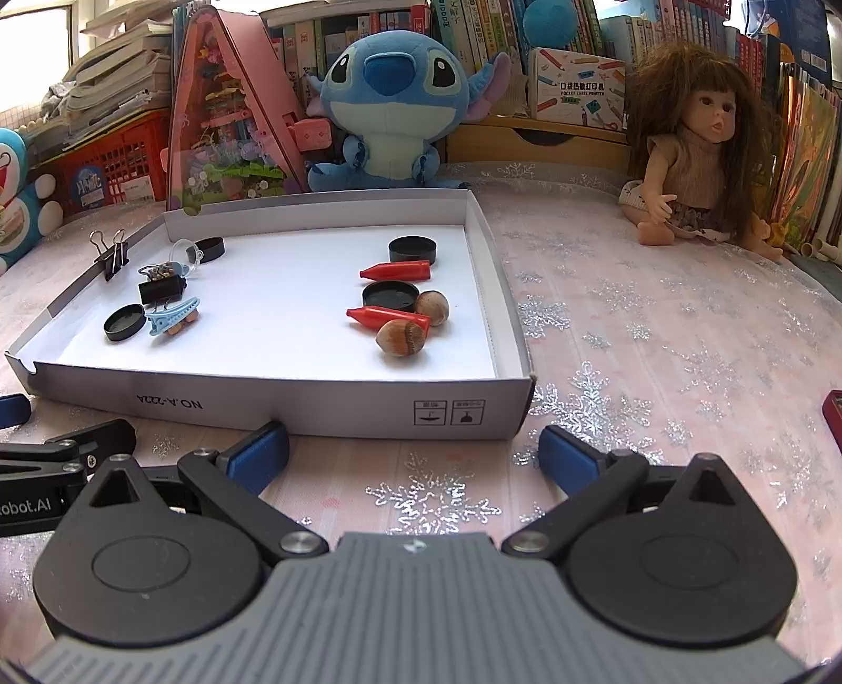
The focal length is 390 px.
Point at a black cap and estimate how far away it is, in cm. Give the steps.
Location: (413, 248)
Opposite edges: (388, 247), (436, 251)
Apparent span = √((436 − 388)² + (251 − 247)²) = 48 px
Physical span ≈ 3.5 cm
Depth = focal length × physical span / apparent span = 390 × 3.5 / 48 = 28.4 cm
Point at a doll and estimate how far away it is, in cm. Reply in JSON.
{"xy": [697, 117], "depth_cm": 28.2}
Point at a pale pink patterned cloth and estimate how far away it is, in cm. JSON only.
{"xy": [673, 352], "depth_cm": 20.0}
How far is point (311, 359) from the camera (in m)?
0.197
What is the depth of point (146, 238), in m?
0.298
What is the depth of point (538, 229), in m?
0.333
